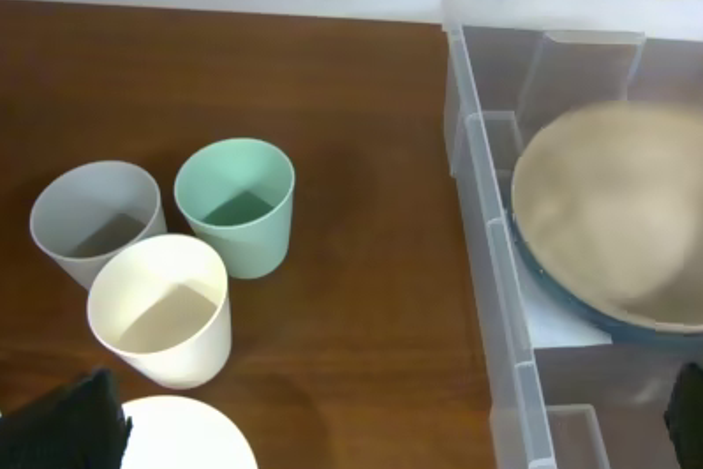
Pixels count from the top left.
Q1. If a tool sits on the right side of the cup in the camera's view and pushes it sideways, will the cup move away from the gripper?
A1. Yes.

Q2. Gust hitting the cup on its outward-facing side: would it move right or left in the photo?
A2. Right.

